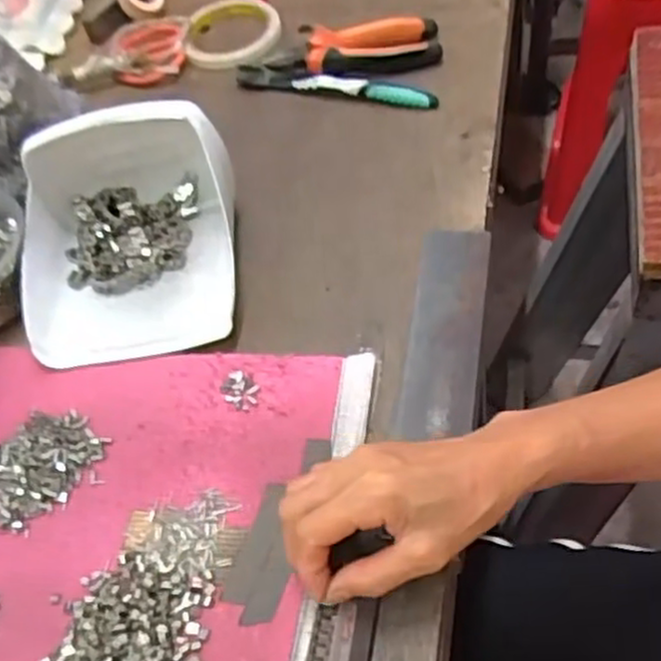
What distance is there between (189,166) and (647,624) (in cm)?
50.3

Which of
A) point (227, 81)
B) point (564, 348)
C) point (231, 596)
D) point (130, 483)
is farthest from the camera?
point (564, 348)

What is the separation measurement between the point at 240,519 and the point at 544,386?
0.871m

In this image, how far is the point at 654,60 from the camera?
2.327 ft

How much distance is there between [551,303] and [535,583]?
0.550m

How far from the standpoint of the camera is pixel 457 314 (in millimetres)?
512

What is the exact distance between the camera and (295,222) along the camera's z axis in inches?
24.18

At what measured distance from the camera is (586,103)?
1354mm

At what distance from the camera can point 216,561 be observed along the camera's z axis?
42.2 cm

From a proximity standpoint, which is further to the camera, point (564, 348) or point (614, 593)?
point (564, 348)

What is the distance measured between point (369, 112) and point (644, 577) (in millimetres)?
445

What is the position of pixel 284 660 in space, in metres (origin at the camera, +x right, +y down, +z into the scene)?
(-0.025, 0.179, 0.377)

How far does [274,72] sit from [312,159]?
10.8cm

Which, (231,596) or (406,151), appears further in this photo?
(406,151)

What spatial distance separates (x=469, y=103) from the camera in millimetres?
654

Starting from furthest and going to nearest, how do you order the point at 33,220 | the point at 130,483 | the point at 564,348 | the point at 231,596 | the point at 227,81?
the point at 564,348
the point at 227,81
the point at 33,220
the point at 130,483
the point at 231,596

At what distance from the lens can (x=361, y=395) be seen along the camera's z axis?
0.477 metres

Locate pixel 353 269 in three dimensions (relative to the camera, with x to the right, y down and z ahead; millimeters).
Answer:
(19, -40, 569)

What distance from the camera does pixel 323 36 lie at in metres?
0.704

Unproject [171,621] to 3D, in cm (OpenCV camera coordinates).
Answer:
(-8.9, 16.4, 39.9)

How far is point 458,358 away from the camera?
0.490 meters

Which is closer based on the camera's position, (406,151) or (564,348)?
(406,151)

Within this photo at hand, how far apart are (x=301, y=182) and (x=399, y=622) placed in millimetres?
378
